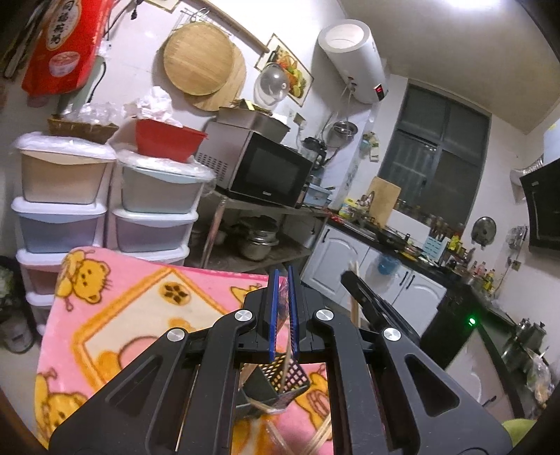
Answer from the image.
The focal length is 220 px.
Out of pixel column 100, row 240 and pixel column 295, row 207, which is closer in? Answer in a sentence.
=> In the depth comparison of pixel column 100, row 240 and pixel column 295, row 207, the closer one is pixel column 100, row 240.
Nearer to camera: pixel column 413, row 121, or pixel column 461, row 203? Answer in a sentence.
=> Out of pixel column 413, row 121 and pixel column 461, row 203, closest to the camera is pixel column 461, row 203.
So how far away from us is pixel column 437, row 172 in this picture, in m? Answer in a sentence.
=> From where the picture was taken, pixel column 437, row 172 is about 1.83 metres away.
Which is nearer in depth, pixel column 372, row 349 or pixel column 355, row 151? Answer in a sentence.
=> Of pixel column 372, row 349 and pixel column 355, row 151, the lower depth value goes to pixel column 372, row 349.
